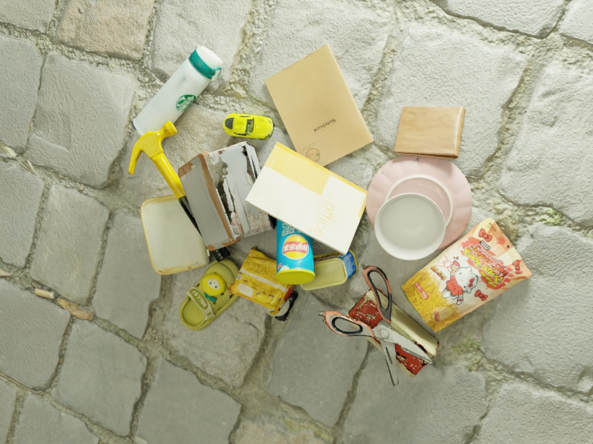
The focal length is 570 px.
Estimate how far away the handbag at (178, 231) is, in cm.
120.0
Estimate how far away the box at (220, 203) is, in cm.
109.0
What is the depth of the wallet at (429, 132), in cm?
101.0
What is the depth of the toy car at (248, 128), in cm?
113.6
